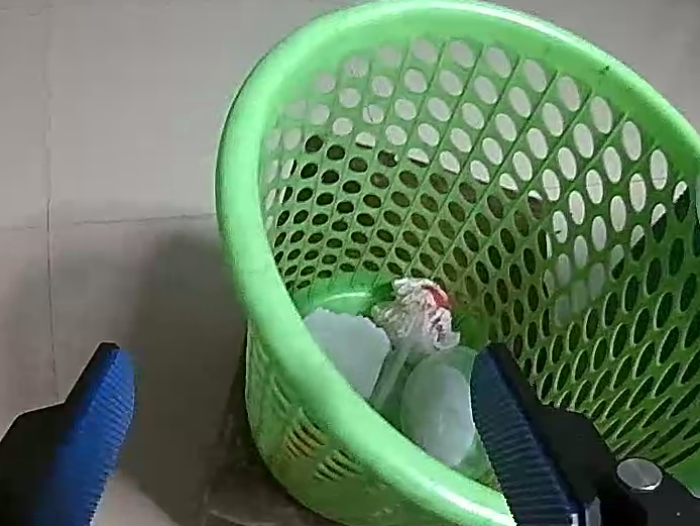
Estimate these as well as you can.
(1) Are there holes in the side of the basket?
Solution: Yes, the side of the basket has many holes.
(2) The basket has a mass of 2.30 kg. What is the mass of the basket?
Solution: The mass of the basket is 2.30 kg.
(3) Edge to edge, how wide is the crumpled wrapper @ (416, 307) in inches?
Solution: 2.1
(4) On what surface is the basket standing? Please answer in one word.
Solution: Floor
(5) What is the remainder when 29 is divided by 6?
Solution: The remainder is 5.
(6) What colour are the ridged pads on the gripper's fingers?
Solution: The ridged pads on the gripper's fingers are blue.
